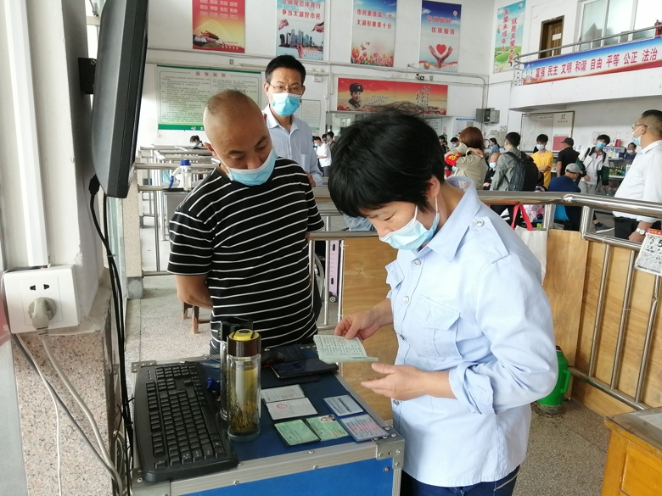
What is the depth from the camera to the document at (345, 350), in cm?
104.1
